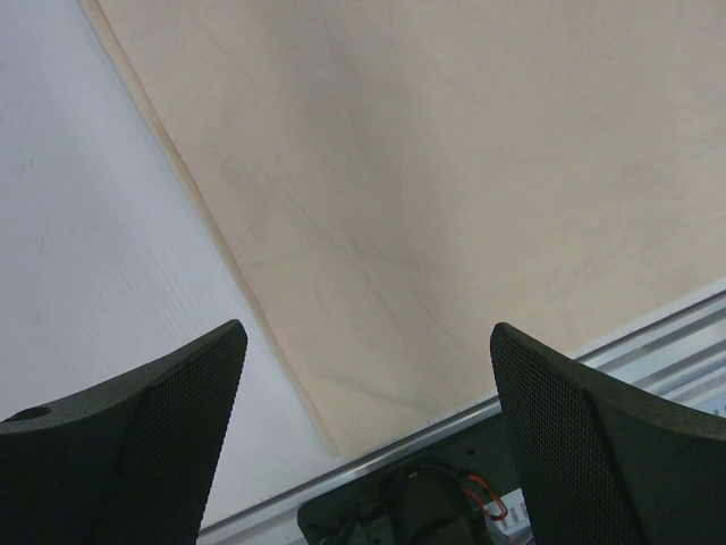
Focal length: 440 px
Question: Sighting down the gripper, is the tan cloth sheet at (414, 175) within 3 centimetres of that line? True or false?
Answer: False.

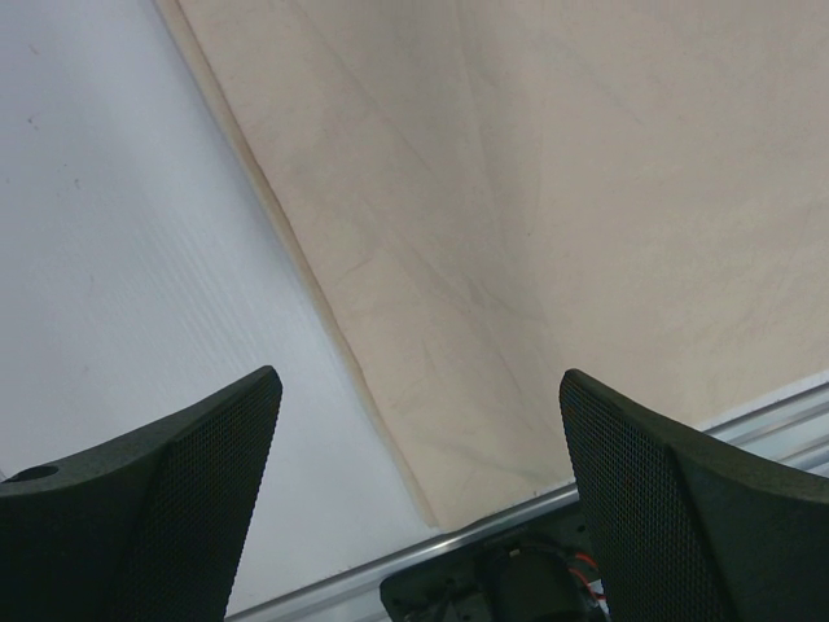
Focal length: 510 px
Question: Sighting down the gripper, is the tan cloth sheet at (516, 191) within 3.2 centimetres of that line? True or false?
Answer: False.

